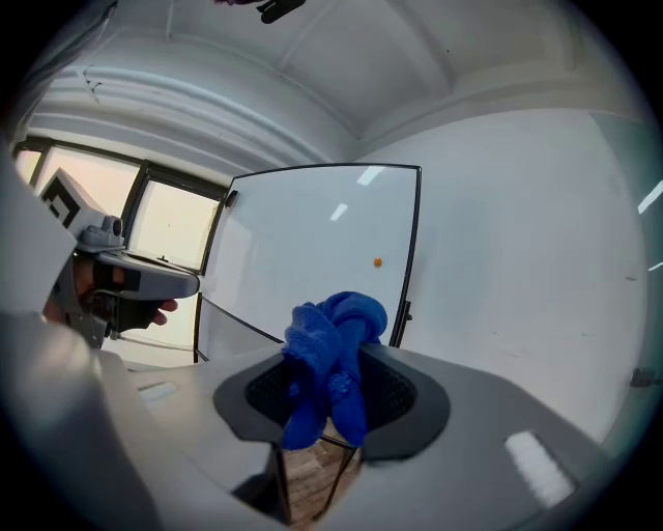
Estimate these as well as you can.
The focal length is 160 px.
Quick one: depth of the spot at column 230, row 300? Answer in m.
Around 0.800 m.
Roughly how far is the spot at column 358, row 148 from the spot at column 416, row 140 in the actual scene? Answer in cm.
Close to 100.0 cm.
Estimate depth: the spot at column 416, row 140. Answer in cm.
That's 106.9 cm.
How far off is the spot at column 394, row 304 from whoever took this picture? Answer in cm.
Approximately 54.7 cm.
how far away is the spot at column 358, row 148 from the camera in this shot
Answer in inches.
Its depth is about 73.0 in.
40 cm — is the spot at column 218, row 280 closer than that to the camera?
no
